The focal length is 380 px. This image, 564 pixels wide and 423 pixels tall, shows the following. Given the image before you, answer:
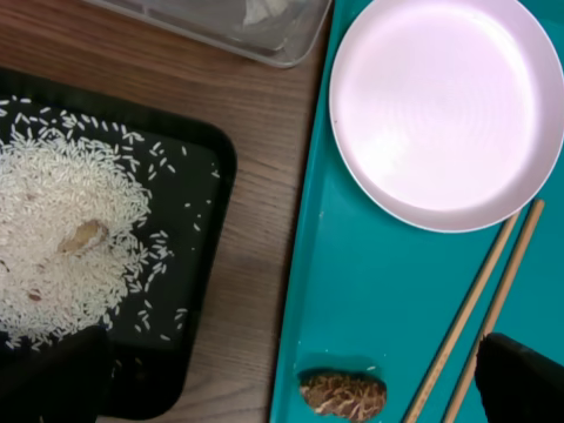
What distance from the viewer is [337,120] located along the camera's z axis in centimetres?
27.3

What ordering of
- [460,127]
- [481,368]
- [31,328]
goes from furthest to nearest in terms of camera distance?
1. [460,127]
2. [31,328]
3. [481,368]

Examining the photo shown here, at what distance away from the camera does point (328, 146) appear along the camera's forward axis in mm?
279

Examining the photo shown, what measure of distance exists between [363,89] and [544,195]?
0.175 meters

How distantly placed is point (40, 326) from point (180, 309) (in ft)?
0.298

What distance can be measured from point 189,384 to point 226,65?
0.230m

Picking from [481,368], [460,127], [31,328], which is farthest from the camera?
[460,127]

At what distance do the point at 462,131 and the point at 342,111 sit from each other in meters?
0.097

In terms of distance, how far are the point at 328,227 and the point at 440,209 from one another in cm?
8.9

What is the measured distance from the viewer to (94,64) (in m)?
0.263

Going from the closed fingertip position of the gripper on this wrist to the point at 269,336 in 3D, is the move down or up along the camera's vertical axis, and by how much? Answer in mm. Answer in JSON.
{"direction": "down", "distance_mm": 58}

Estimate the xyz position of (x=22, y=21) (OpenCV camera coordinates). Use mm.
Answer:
(-171, -126, 257)

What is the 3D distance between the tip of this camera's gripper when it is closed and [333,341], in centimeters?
20.3

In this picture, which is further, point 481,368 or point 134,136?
point 134,136

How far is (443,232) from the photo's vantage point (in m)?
0.275

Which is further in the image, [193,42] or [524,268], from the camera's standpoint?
[524,268]

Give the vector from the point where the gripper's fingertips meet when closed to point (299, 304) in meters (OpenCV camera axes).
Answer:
(0.010, 0.034, 0.183)

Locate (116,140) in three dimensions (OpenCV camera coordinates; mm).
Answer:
(-112, -48, 262)

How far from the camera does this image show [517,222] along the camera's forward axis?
0.986 feet

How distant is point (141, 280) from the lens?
26.6 centimetres

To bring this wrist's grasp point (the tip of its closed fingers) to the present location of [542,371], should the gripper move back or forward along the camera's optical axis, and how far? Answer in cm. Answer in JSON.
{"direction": "back", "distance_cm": 2.4}

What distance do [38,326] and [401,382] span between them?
263 mm

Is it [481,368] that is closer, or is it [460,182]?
[481,368]

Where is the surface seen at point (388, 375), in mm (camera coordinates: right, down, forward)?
(82, 127, 290)

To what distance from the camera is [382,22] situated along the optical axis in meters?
0.275

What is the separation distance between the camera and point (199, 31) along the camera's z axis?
0.871ft

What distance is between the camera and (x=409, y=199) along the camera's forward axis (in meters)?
0.286
